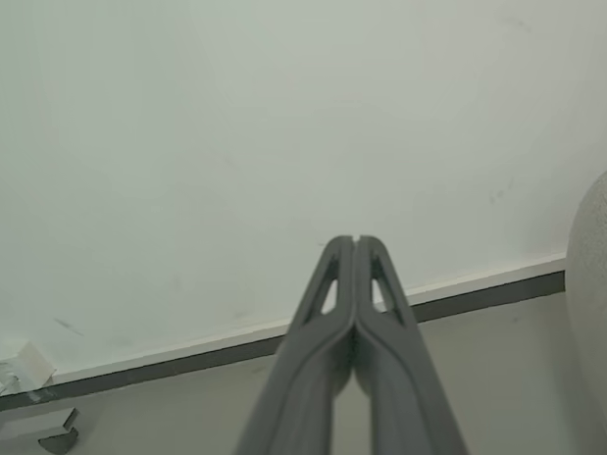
Distance from camera to the point at (530, 348): does it exceed 300 mm? Answer: yes
does the camera sit more than 500 mm from the point at (510, 350) Answer: yes
Kindly provide the distance between the point at (510, 350) and the point at (190, 80). Answer in mm. Leave out the unit. Answer: 603
How far are the point at (34, 9) and the point at (362, 200) from each other? Answer in mm. Leave out the unit. Answer: 508
